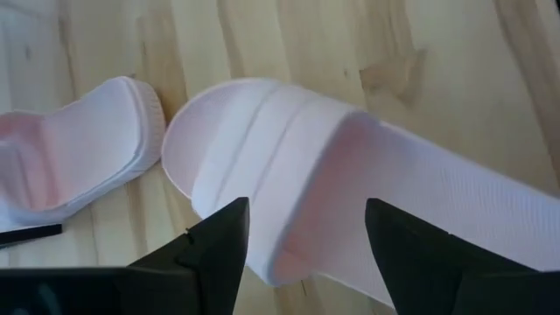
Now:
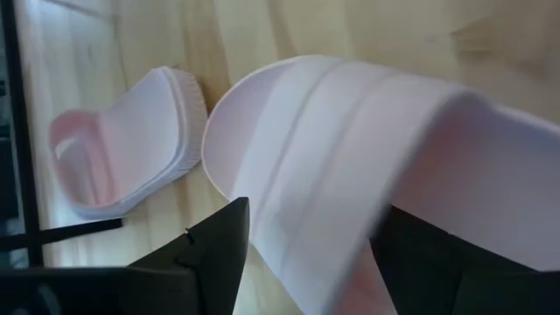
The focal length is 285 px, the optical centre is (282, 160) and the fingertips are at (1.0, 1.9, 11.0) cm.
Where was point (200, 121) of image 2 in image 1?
[158, 127]
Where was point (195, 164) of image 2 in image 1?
[151, 166]
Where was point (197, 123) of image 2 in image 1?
[155, 129]
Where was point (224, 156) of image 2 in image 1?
[183, 157]
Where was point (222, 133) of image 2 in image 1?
[182, 137]
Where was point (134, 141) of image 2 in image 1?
[85, 144]
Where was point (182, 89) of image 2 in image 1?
[143, 98]
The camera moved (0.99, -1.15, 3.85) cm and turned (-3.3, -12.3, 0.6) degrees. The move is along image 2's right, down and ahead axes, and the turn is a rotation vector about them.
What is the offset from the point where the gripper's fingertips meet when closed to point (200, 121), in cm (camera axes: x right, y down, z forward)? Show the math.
Match in image 1: (158, 127)
Lens distortion: small
With the camera's turn undone = (158, 127) rotated by (3.3, 12.3, -0.6) degrees = (224, 114)
Shift in x = 224 − 200 = 24 px
Pixels from centre = 224 − 282 = -58 px
Depth = (focal length × move right − pixels from centre × move ahead) / shift = (285 × 0.99 − (-58) × 3.85) / 24 = (282.15 − (-223.3)) / 24 = 505.45 / 24 = 21.1 cm
Right of the camera = (x − centre x) × depth / focal length = (200 − 282) × 21.1 / 285 = -6.1 cm
Down from the camera = (y − centre y) × depth / focal length = (121 − 160) × 21.1 / 285 = -2.9 cm
Offset = (right, down, depth) − fingertips = (-6.1, -2.9, 21.1) − (1.0, 1.9, 11.0) = (-7.1, -4.8, 10.1) cm
Would the fingertips close on that exact spot? no
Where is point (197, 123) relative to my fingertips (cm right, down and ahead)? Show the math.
Match in image 1: (155, 129)
Lens distortion: small
With the camera's turn undone = (155, 129) rotated by (3.3, 12.3, -0.6) degrees = (222, 116)
Shift in x = 222 − 197 = 25 px
Pixels from centre = 222 − 282 = -60 px
Depth = (focal length × move right − pixels from centre × move ahead) / shift = (285 × 0.99 − (-60) × 3.85) / 25 = (282.15 − (-231)) / 25 = 513.15 / 25 = 20.5 cm
Right of the camera = (x − centre x) × depth / focal length = (197 − 282) × 20.5 / 285 = -6.1 cm
Down from the camera = (y − centre y) × depth / focal length = (123 − 160) × 20.5 / 285 = -2.7 cm
Offset = (right, down, depth) − fingertips = (-6.1, -2.7, 20.5) − (1.0, 1.9, 11.0) = (-7.1, -4.6, 9.5) cm
Would the fingertips close on that exact spot? no
